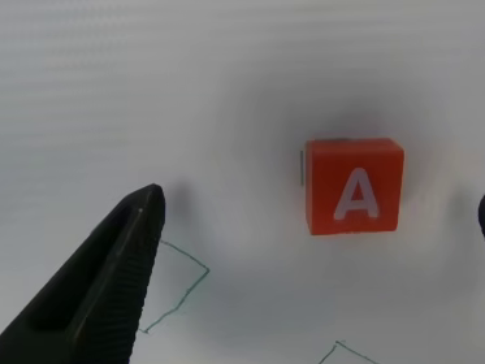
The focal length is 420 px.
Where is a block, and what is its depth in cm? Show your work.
Pixel: (355, 186)
Edges: (306, 186), (401, 186)
Apparent size = 401 − 306 = 95 px
Real size ≈ 3.1 cm
Depth = focal length × real size ÷ apparent size = 420 × 3.1 ÷ 95 = 13.7 cm
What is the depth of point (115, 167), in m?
0.140
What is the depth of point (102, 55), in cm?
12.6
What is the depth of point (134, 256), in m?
0.103
